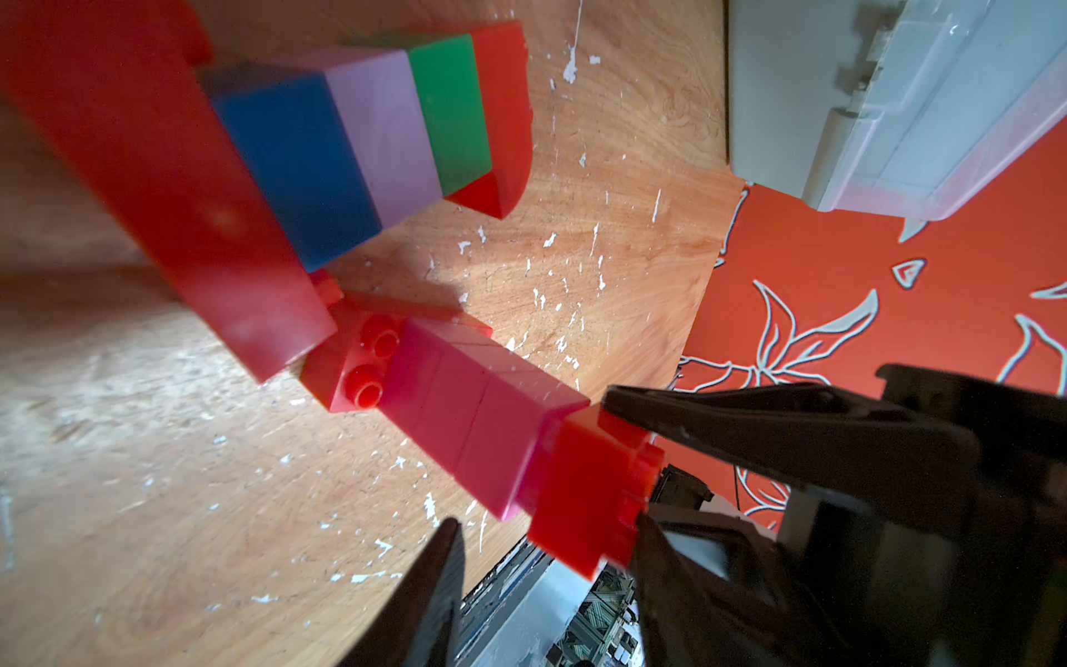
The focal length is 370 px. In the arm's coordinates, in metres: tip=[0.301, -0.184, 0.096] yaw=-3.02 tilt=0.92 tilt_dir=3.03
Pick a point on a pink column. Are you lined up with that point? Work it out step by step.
Pink column: at (473, 416)
Going straight down, the gripper lands at: (540, 534)
Offset right in the picture ≈ 0.006 m (measured in the arm's xy plane; from this camera angle, the point appears left of the landing spot)
Offset up in the picture ≈ 0.017 m
Picture right, in the arm's axes = (cos(yaw), sin(yaw)) = (cos(-3.02), sin(-3.02)) = (-0.993, -0.121)
Picture up, in the arm's axes = (-sin(yaw), cos(yaw)) = (0.121, -0.993)
Move = offset right × picture right + offset up × picture up = 0.006 × (-0.993, -0.121) + 0.017 × (0.121, -0.993) = (-0.004, -0.018) m
Goal = tip + move = (0.301, -0.184) + (-0.004, -0.018) = (0.297, -0.202) m
Distance to move = √((-0.004)² + (-0.018)²) = 0.018 m
Lined up (within 0.02 m)? 0.018 < 0.02, so yes
